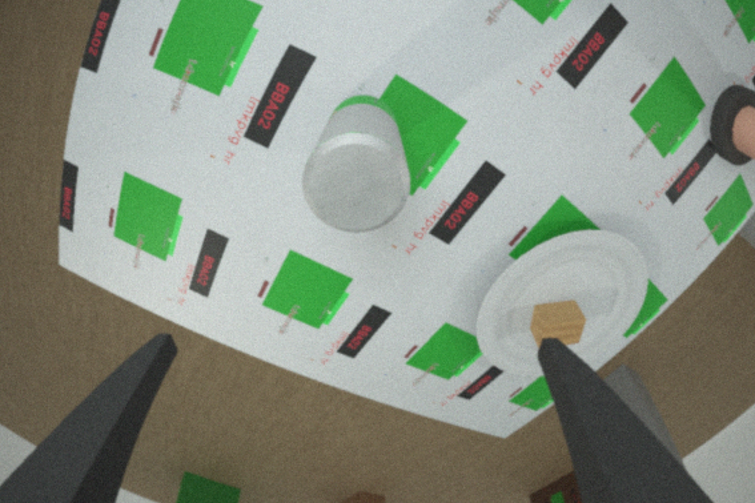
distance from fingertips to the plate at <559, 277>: 13.5 inches
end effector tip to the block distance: 13.3 inches
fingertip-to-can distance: 4.0 inches
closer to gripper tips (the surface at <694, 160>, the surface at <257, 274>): the surface at <257, 274>
